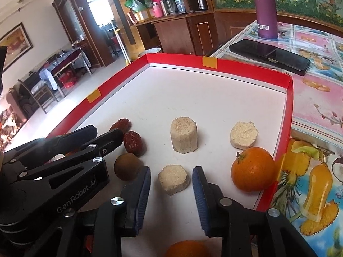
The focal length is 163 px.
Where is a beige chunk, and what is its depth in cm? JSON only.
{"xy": [173, 179], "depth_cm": 12.2}
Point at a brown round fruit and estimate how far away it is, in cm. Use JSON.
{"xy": [127, 166], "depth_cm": 13.6}
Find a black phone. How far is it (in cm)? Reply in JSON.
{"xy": [268, 55], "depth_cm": 24.1}
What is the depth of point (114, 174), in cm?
15.3
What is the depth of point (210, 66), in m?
0.23
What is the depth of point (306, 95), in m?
0.17
